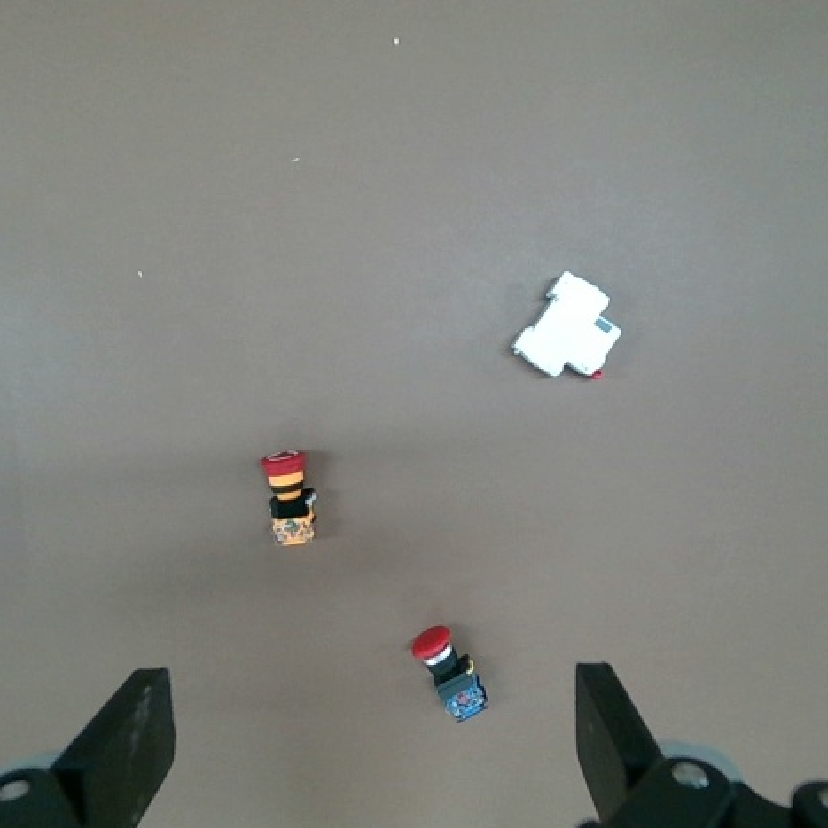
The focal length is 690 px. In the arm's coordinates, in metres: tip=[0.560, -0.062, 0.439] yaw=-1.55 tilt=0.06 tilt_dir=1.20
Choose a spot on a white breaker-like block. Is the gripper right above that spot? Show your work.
White breaker-like block: at (570, 335)
Going straight down, the gripper lands at: (430, 449)
Error right in the picture ≈ 0.116 m
Error up in the picture ≈ 0.096 m
Picture right, in the arm's axes = (cos(yaw), sin(yaw)) = (cos(-1.55), sin(-1.55)) = (0.021, -1.000)
Picture up, in the arm's axes = (-sin(yaw), cos(yaw)) = (1.000, 0.021)
Move = error right · picture right + error up · picture up = 0.116 · (0.021, -1.000) + 0.096 · (1.000, 0.021) = (0.098, -0.114) m
New position = tip + move = (0.560, -0.062) + (0.098, -0.114) = (0.658, -0.176) m
Length of the move = √(0.098² + (-0.114)²) = 0.150 m
Lined up (within 0.02 m)? 0.150 ≥ 0.02, so no
